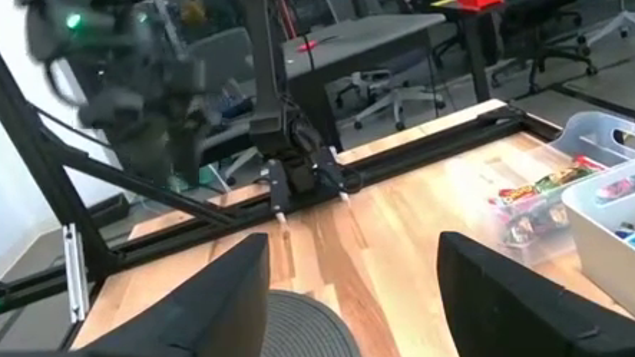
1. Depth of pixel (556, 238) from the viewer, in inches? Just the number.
18.8
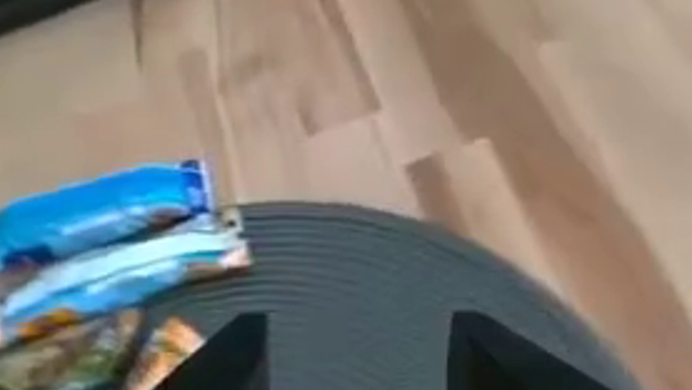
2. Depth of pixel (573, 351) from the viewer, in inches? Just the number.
13.5
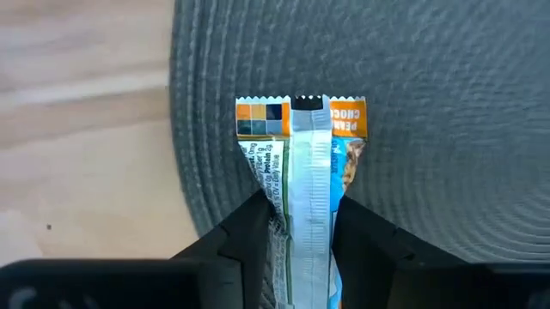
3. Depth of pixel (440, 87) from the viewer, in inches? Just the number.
4.4
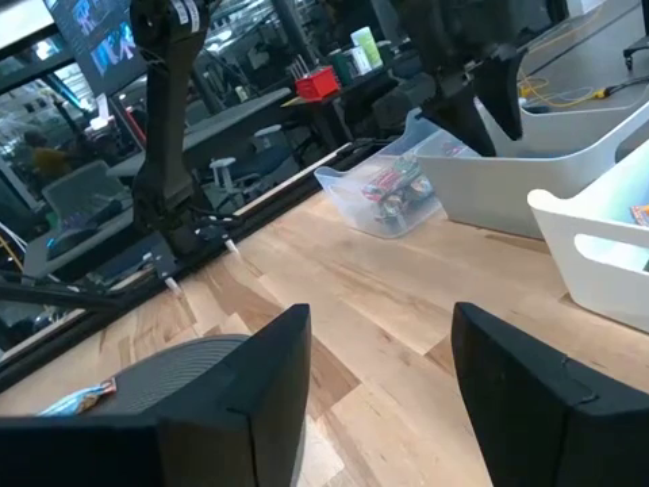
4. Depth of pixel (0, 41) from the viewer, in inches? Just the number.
120.4
